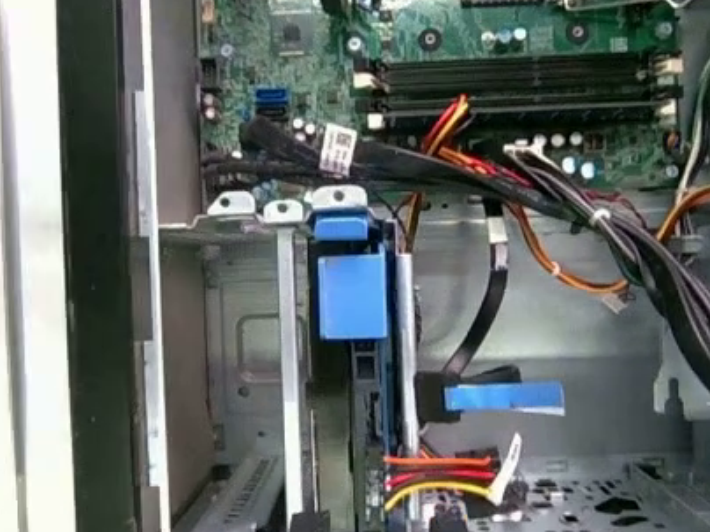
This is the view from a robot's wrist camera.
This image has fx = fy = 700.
(1) Check the photo: how much farther is the cage at (250, 369) than the disk at (354, 301)? No need to be exact.
Solution: approx. 6 in
(2) Which of these two is further from the camera: the spot at pixel (579, 204), the spot at pixel (120, 306)?
Solution: the spot at pixel (579, 204)
(3) farther from camera: the spot at pixel (7, 230) than the blue tag at (499, 395)? (Y/N)
Solution: Y
